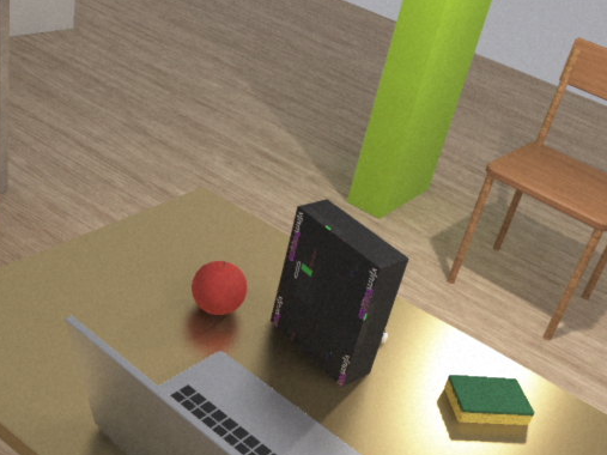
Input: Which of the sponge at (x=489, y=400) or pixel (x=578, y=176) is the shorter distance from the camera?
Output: the sponge at (x=489, y=400)
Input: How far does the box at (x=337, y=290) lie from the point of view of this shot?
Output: Depth: 1024mm.
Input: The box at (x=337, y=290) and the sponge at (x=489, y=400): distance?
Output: Somewhere around 277mm.
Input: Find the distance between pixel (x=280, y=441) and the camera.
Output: Approximately 932mm.
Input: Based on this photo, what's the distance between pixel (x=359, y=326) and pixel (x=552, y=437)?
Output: approx 336mm
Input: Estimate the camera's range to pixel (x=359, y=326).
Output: That's 1004mm.
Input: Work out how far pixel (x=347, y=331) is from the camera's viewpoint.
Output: 1024mm.
